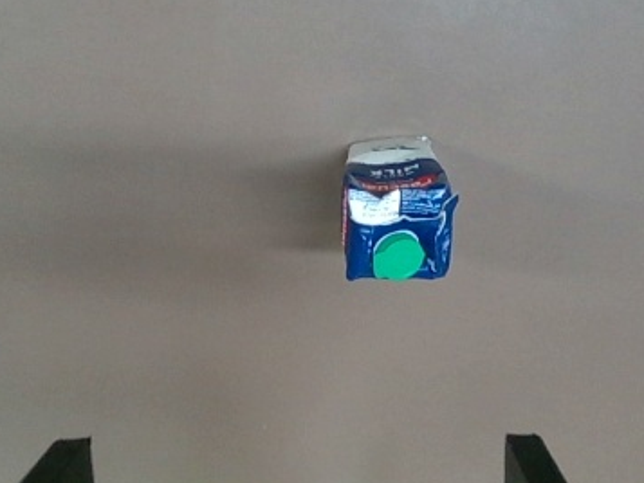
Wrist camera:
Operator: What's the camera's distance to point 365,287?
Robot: About 675 millimetres.
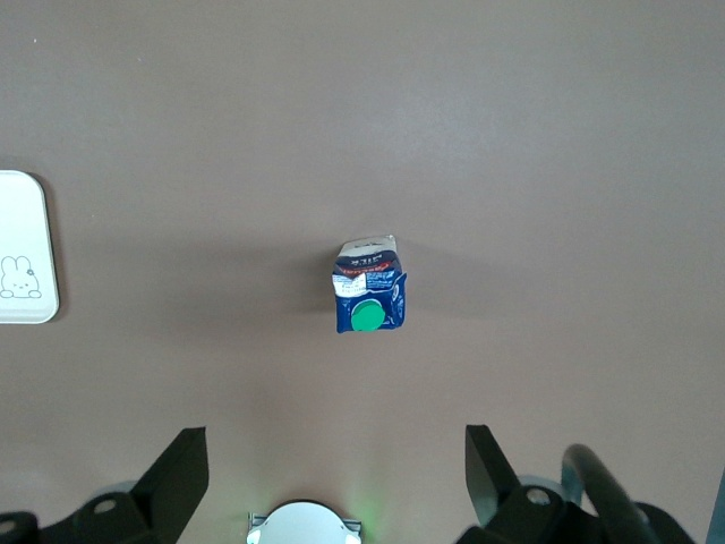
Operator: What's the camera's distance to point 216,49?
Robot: About 574 millimetres.
